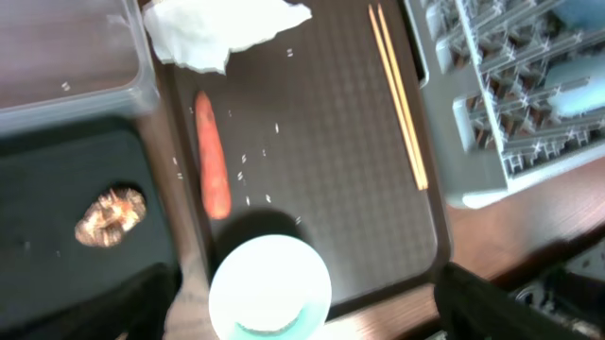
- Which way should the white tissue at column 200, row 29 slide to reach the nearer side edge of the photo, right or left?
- Left
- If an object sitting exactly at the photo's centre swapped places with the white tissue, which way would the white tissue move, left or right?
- Right
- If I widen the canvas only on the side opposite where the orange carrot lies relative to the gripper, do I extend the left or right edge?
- Right
